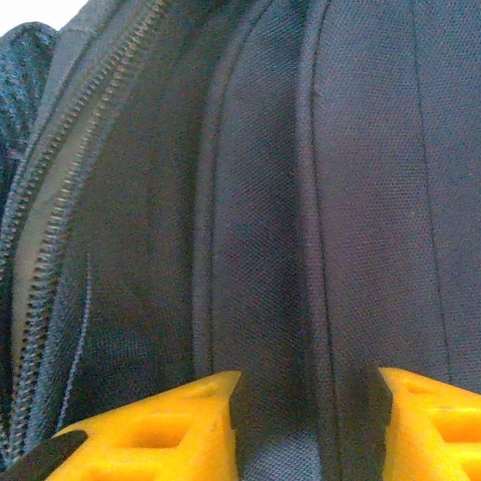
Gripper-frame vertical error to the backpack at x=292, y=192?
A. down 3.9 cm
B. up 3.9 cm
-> B.
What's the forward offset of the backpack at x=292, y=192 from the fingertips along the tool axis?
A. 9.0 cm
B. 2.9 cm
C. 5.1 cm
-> B.
